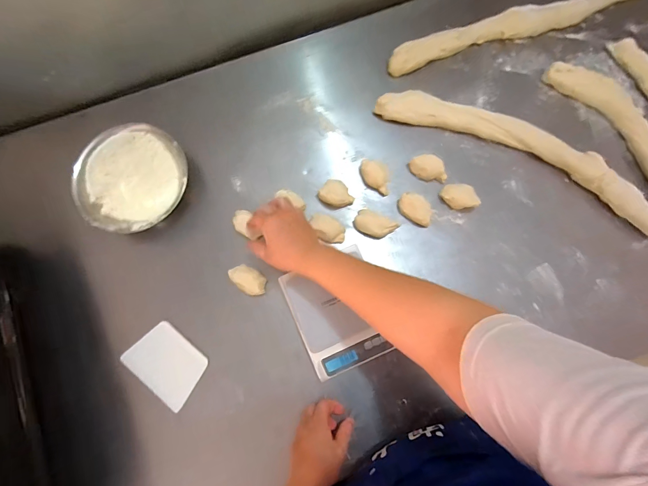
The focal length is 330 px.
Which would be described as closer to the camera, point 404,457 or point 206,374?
point 404,457

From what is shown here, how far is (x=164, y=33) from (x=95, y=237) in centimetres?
44.5

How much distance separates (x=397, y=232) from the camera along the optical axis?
2.002 ft

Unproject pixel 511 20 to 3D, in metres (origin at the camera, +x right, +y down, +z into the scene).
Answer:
(0.371, -0.441, 0.649)

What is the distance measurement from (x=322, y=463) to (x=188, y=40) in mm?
821

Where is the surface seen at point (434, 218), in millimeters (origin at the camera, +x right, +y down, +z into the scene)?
(203, -44, 604)

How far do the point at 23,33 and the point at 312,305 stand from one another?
658 millimetres

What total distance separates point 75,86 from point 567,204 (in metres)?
0.949

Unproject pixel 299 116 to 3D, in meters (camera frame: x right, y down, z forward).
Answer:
(-0.048, -0.247, 0.639)

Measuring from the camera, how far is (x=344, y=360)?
54.2 cm

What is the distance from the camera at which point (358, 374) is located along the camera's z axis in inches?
21.68

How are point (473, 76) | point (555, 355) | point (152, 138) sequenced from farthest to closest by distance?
1. point (473, 76)
2. point (152, 138)
3. point (555, 355)

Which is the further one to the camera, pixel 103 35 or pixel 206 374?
pixel 103 35

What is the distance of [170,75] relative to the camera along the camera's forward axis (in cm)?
71.9

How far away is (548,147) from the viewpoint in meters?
0.602

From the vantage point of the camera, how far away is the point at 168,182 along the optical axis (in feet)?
2.002

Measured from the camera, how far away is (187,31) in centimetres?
69.2

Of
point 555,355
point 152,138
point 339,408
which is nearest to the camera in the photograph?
point 555,355

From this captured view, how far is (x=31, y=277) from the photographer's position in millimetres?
598

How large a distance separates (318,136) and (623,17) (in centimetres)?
69.0

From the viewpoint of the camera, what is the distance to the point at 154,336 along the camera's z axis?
543 mm

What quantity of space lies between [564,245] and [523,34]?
0.438 metres

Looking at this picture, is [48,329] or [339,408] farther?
[48,329]
